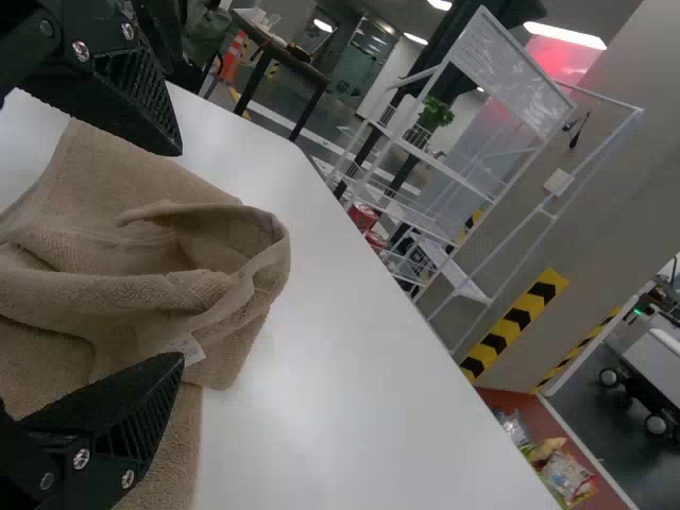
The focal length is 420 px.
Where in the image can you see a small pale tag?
(186, 349)

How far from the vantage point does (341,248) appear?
681 mm

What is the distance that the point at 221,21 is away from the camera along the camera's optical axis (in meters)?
2.363

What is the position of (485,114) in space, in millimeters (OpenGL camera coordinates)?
(932, 922, -2772)

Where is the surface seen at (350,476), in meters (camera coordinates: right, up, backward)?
(0.004, -0.166, -0.308)

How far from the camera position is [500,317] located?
2.261 m

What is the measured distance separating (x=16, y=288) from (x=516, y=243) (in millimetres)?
2348

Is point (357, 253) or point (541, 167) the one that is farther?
point (541, 167)

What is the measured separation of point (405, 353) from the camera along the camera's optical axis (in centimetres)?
51.0

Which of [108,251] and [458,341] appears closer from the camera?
[108,251]

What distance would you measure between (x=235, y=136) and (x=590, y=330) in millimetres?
2504

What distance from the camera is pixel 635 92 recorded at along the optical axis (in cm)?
201.1

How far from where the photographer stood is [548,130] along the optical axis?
1.849 metres

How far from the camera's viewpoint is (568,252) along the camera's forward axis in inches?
81.75

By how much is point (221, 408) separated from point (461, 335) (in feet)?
7.452

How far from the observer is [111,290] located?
0.817 ft

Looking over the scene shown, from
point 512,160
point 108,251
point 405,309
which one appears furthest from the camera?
point 512,160

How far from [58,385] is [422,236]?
7.430ft
